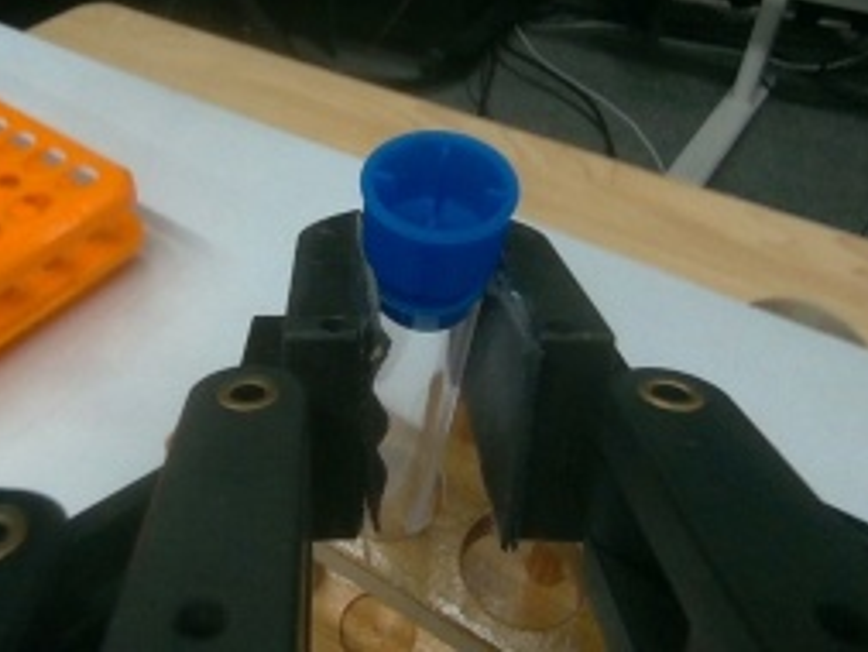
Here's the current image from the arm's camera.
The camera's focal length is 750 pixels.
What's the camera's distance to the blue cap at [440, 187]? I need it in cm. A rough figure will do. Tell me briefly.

Approximately 8 centimeters.

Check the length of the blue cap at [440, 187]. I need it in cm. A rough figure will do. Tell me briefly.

It's 2 centimeters long.

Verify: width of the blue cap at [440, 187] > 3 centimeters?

No

